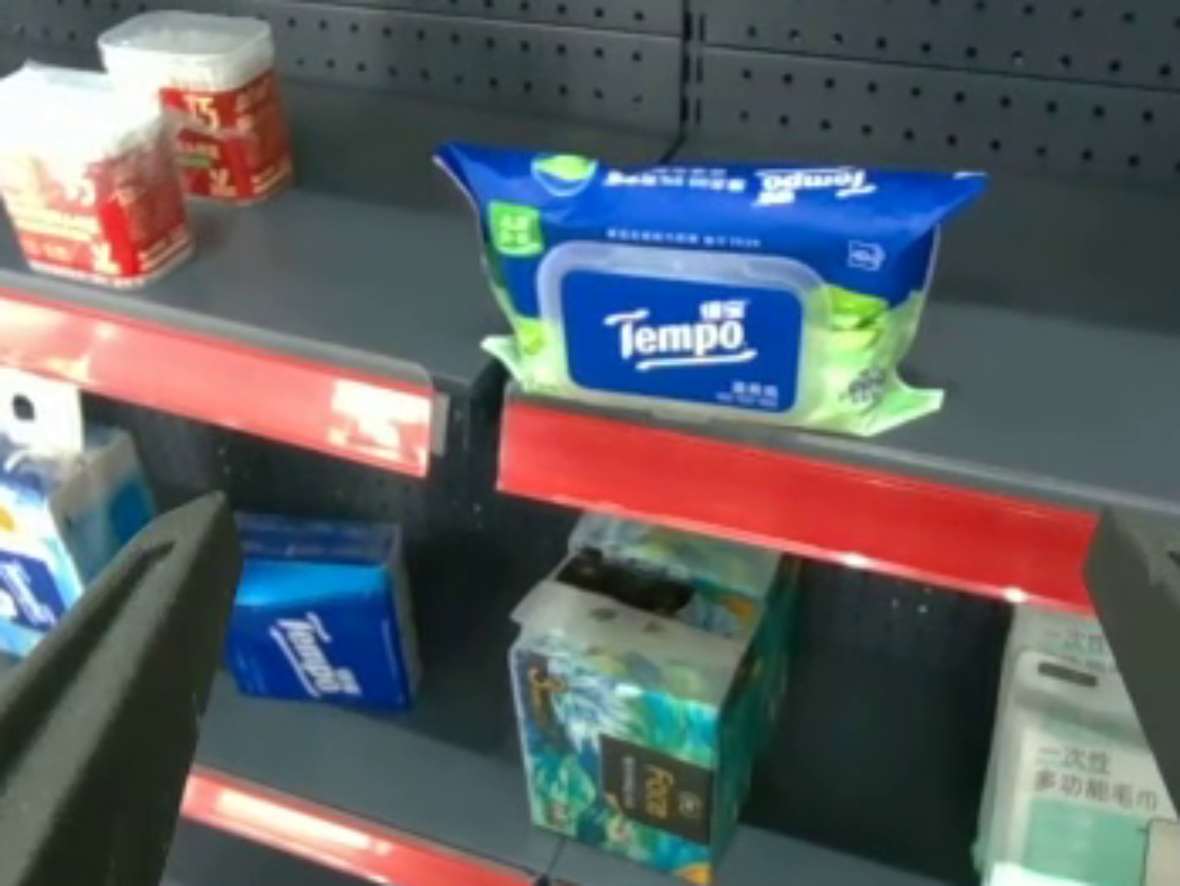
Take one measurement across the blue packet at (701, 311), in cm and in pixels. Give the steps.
Actual span ~ 9.6 cm
Edges: (695, 414), (710, 165)
Span in pixels = sqrt((710 - 695)**2 + (414 - 165)**2) = 249 px
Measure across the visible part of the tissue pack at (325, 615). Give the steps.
Actual span ~ 13.4 cm
Edges: (319, 699), (333, 521)
Span in pixels = sqrt((333 - 319)**2 + (699 - 521)**2) = 179 px
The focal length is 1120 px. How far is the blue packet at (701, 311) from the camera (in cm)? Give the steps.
Depth = focal length * actual span / span in pixels = 1120 * 9.6 / 249 = 43.2 cm
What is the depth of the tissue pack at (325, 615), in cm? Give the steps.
Depth = focal length * actual span / span in pixels = 1120 * 13.4 / 179 = 83.8 cm
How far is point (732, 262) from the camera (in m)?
0.412
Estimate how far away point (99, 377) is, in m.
0.539
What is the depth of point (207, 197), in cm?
60.4
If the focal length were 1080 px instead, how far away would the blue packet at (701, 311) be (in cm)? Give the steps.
Depth = focal length * actual span / span in pixels = 1080 * 9.6 / 249 = 41.6 cm
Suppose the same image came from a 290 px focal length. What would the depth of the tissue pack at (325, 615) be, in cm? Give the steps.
Depth = focal length * actual span / span in pixels = 290 * 13.4 / 179 = 21.7 cm
